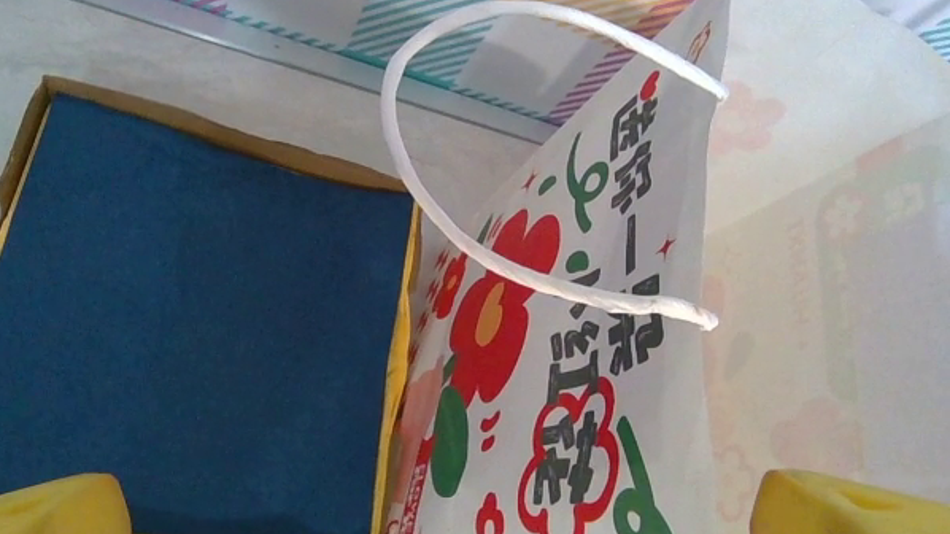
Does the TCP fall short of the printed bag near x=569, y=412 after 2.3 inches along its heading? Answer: Yep
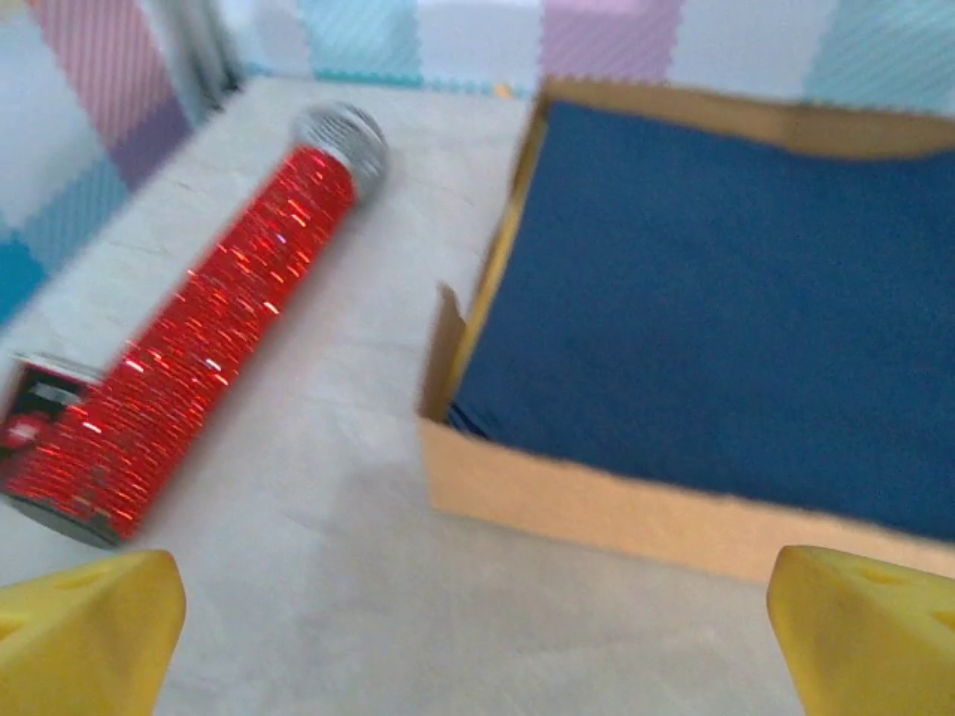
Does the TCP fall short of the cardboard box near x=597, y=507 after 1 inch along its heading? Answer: Yep
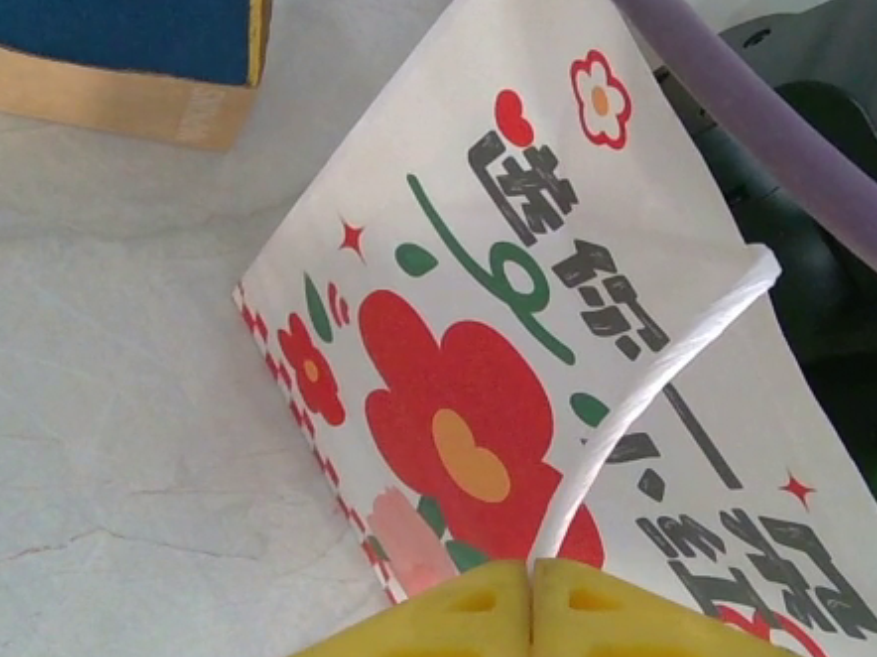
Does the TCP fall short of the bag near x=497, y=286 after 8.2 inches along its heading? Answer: Nope
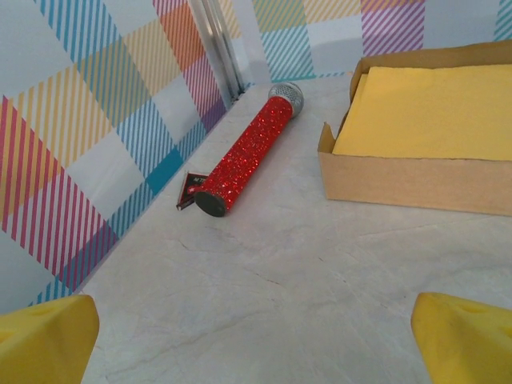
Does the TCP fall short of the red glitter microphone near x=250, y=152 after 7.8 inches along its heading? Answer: Yep
